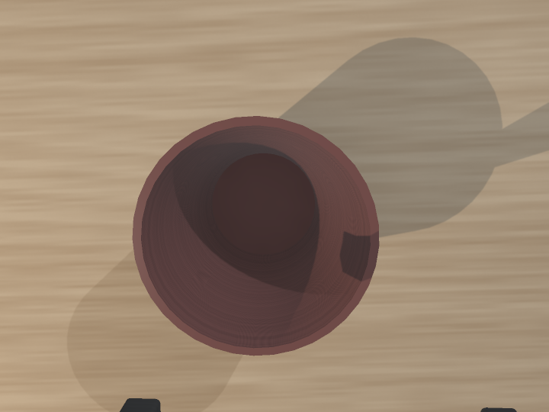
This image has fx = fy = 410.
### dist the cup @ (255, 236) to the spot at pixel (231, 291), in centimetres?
As the crow flies, the cup @ (255, 236) to the spot at pixel (231, 291) is 4.4 centimetres.

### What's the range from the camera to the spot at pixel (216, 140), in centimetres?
The distance between the lens and the spot at pixel (216, 140) is 14.5 centimetres.

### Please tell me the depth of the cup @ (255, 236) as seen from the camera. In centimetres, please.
The estimated depth of the cup @ (255, 236) from the camera is 21.4 centimetres.

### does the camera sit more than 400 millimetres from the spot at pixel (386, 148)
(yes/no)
No.

